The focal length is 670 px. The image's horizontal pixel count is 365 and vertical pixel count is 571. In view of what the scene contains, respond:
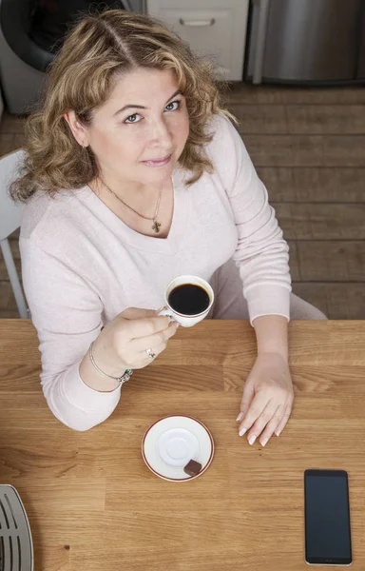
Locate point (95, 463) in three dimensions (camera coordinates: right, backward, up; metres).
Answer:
(-0.16, -1.25, -0.33)

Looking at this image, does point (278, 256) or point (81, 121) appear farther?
point (278, 256)

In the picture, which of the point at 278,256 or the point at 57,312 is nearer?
the point at 57,312

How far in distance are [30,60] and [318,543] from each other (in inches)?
92.4

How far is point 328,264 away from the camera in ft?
8.57

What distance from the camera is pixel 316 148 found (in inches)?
118

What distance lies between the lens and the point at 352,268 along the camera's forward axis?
2.59 m

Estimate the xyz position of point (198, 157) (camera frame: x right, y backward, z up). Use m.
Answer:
(0.03, -1.49, 0.28)

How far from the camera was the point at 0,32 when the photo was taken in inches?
111

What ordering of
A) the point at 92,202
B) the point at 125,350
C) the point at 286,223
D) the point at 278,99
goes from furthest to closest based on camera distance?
the point at 278,99
the point at 286,223
the point at 92,202
the point at 125,350

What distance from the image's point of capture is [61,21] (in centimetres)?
284

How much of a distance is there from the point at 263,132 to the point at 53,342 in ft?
6.64

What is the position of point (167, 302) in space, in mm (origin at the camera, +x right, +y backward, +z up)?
(-25, -1139, -28)

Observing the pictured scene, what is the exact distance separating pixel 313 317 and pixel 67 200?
745 mm

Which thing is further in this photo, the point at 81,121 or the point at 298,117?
the point at 298,117

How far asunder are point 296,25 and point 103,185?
1902 mm

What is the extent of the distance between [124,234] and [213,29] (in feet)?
6.46

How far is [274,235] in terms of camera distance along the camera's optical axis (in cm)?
163

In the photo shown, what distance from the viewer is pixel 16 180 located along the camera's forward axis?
1479mm

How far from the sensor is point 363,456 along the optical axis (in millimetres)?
1269

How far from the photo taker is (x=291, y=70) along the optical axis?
315cm

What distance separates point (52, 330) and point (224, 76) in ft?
7.42

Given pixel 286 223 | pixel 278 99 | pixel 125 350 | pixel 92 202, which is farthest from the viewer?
pixel 278 99
